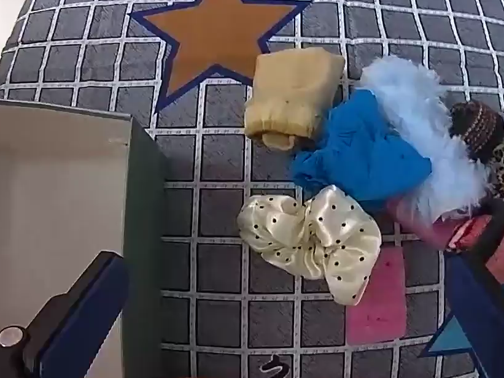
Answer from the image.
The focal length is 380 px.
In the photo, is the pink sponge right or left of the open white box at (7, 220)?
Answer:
right
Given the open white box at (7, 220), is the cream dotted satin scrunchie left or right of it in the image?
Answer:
right
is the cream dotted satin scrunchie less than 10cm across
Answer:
yes
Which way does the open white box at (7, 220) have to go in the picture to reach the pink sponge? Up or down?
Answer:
down
